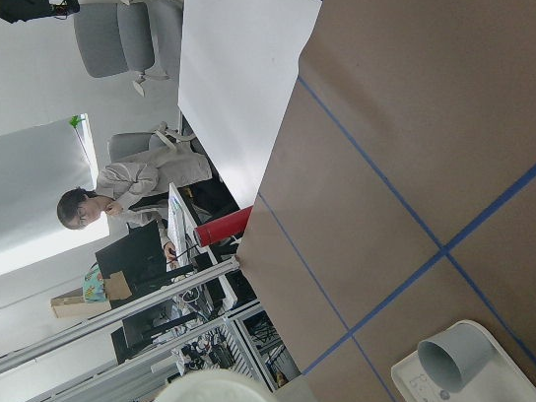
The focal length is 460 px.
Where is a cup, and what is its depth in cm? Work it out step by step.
Pixel: (453, 355)
Opposite edges: (429, 377), (477, 329)
Apparent size = sqrt((477 - 429)^2 + (377 - 329)^2) = 68 px
True size ≈ 9.8 cm
Depth = focal length * true size / apparent size = 460 * 9.8 / 68 = 66.3 cm
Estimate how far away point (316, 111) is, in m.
0.853
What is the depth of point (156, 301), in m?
1.363
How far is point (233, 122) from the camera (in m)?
1.448
